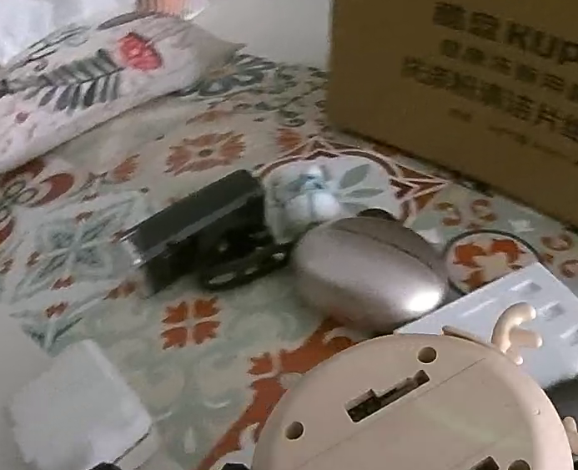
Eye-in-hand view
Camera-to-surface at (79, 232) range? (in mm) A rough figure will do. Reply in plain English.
The range from the camera to the surface at (79, 232) is 269 millimetres.

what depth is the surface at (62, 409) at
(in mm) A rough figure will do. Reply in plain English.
The depth of the surface at (62, 409) is 149 millimetres.

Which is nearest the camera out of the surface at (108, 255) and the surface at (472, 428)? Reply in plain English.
Between the surface at (108, 255) and the surface at (472, 428), the one more in the foreground is the surface at (472, 428).

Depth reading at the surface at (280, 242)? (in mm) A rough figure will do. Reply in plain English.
The surface at (280, 242) appears at a camera distance of 229 millimetres.

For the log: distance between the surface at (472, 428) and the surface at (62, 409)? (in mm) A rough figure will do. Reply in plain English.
The distance separating the surface at (472, 428) and the surface at (62, 409) is roughly 127 millimetres.

